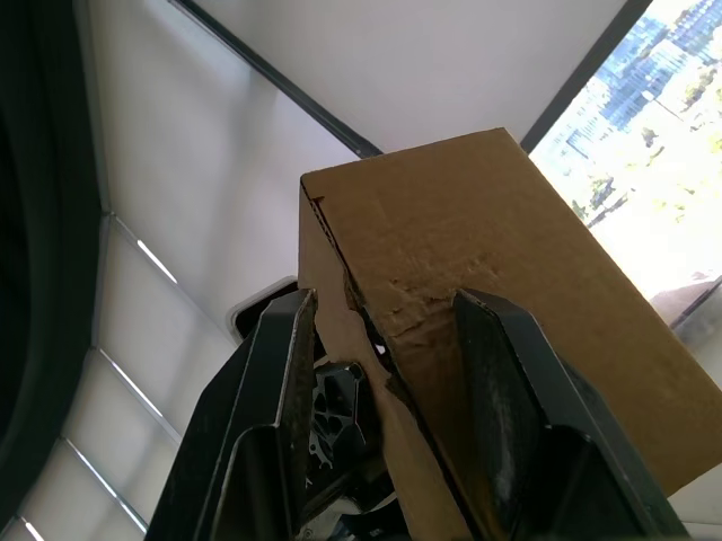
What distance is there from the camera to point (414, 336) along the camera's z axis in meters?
0.103

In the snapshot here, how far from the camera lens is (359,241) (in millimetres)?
113

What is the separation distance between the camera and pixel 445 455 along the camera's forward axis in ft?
0.287

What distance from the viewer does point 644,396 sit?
0.100 meters

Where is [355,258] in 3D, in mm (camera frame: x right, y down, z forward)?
(-3, -4, 115)

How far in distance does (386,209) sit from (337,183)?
16mm

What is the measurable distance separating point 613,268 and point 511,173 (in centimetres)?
4.0

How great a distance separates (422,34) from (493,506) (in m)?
0.841

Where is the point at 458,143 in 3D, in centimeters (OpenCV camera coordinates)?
(2.9, -4.2, 14.1)

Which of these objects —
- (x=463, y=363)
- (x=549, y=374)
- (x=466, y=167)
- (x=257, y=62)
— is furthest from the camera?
(x=257, y=62)

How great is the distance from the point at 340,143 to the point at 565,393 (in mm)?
919

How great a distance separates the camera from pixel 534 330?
7.6cm

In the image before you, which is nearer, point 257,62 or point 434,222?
point 434,222

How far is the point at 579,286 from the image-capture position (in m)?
0.118

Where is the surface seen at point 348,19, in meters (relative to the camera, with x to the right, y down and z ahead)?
(-0.037, -0.478, 0.821)

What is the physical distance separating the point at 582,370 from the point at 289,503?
0.071 m

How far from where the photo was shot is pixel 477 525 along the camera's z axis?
8.1 centimetres

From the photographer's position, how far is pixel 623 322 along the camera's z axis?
0.365ft

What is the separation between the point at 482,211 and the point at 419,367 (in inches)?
2.07

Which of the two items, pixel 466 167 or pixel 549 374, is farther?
pixel 466 167

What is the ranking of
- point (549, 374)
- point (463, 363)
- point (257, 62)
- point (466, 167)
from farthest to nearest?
1. point (257, 62)
2. point (466, 167)
3. point (463, 363)
4. point (549, 374)

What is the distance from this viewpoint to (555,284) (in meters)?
0.118

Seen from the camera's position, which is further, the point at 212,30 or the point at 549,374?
the point at 212,30
